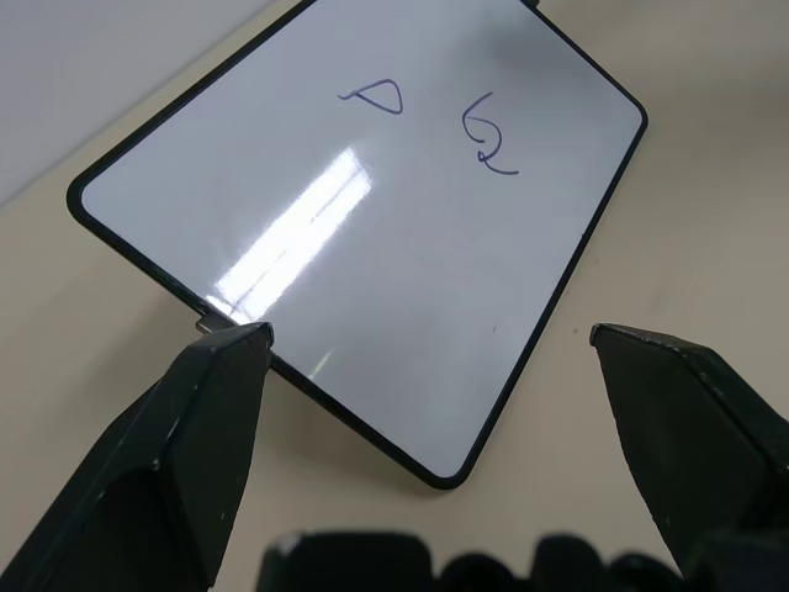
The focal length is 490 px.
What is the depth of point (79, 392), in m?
0.311
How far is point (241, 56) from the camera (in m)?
0.227
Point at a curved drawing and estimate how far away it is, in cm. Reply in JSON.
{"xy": [387, 80], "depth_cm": 25.3}
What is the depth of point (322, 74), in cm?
23.9
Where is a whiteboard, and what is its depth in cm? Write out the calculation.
Location: (403, 221)
Edge pixels: (231, 59), (554, 301)
Apparent size = √((554 - 231)² + (301 - 59)²) = 404 px
True size ≈ 19.7 cm
Depth = focal length · true size / apparent size = 490 · 19.7 / 404 = 23.9 cm
